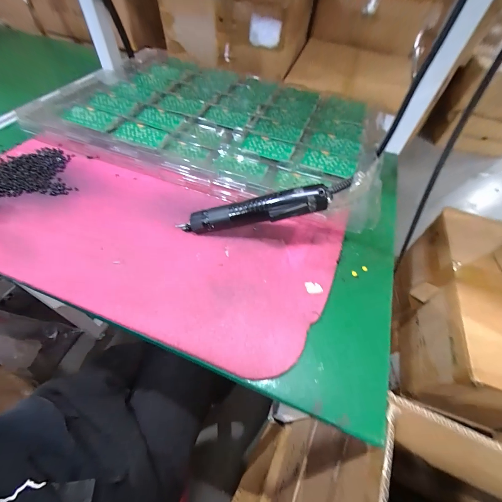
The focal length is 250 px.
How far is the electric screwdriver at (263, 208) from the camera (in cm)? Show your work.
Edges: (179, 227), (332, 194)
True size across the line of sight ≈ 22.2 cm
Size in the image = sqrt((332 - 179)^2 + (227 - 194)^2) = 157 px
Depth = focal length * true size / size in the image = 250 * 22.2 / 157 = 35.4 cm
